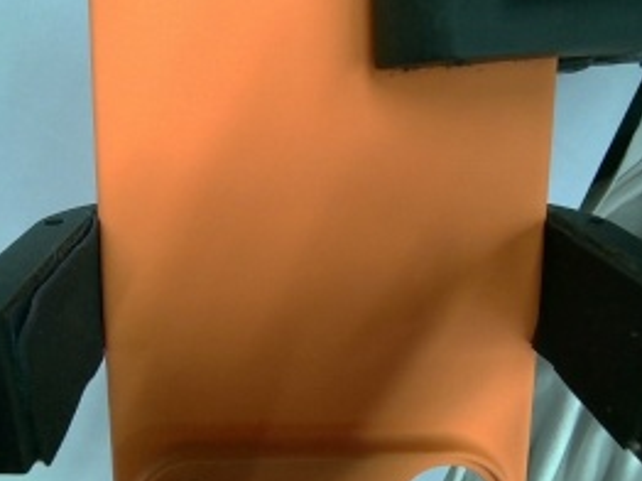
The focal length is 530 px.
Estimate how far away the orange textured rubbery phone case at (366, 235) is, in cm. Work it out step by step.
Real size ≈ 7.1 cm
Edges: (104, 235), (540, 235)
Apparent size = 540 − 104 = 436 px
Depth = focal length × real size ÷ apparent size = 530 × 7.1 ÷ 436 = 8.6 cm
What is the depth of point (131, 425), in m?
0.091
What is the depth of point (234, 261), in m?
0.086
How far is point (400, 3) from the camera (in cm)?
7.7
